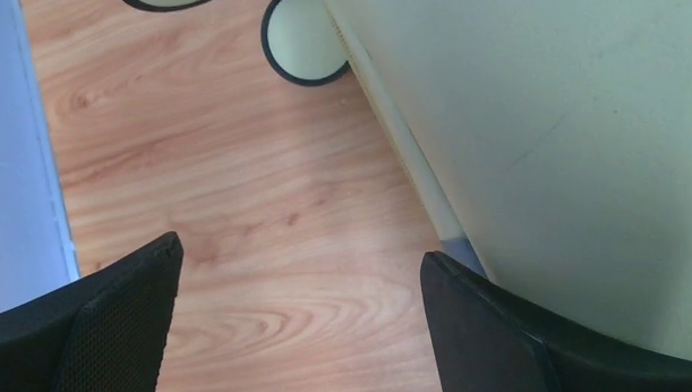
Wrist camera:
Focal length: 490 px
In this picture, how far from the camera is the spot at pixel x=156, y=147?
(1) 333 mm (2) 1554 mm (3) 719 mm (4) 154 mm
(1)

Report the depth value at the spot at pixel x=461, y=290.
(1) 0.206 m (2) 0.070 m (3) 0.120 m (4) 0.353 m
(3)

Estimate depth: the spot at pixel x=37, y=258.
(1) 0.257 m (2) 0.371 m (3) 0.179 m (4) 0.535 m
(2)

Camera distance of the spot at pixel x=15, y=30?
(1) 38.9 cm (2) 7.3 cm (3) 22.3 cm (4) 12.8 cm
(1)

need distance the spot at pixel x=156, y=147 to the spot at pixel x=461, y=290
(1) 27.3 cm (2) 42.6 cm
(1)

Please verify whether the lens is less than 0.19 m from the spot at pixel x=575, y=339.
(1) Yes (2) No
(1)

